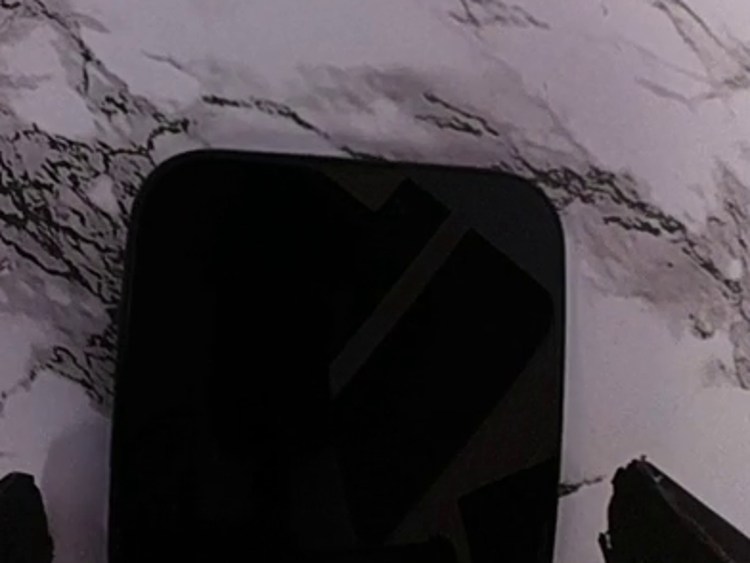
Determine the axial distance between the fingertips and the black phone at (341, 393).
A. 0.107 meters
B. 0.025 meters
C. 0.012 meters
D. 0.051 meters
C
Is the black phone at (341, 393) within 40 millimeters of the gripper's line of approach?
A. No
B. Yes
B
